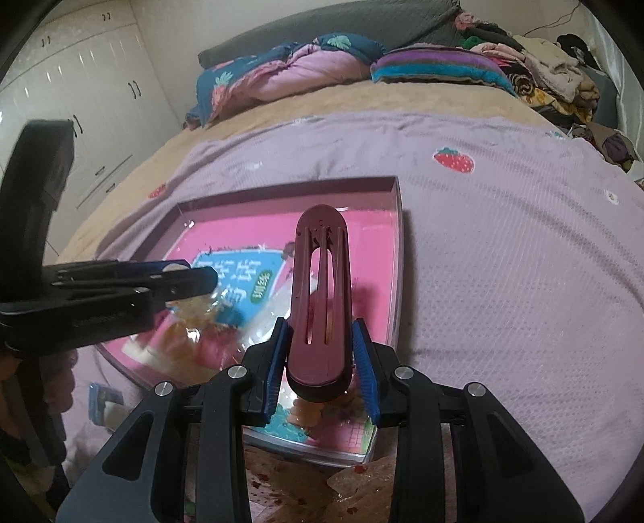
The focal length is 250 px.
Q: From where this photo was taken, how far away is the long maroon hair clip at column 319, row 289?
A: 12.5 cm.
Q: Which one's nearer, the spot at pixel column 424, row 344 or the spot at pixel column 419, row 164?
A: The spot at pixel column 424, row 344.
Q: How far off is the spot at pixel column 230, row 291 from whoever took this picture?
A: 21.1 cm.
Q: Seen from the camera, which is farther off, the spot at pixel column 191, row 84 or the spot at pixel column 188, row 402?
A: The spot at pixel column 191, row 84.
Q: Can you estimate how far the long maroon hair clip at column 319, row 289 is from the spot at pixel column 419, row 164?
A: 24.2 cm.
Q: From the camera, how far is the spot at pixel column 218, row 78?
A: 90.4 cm.
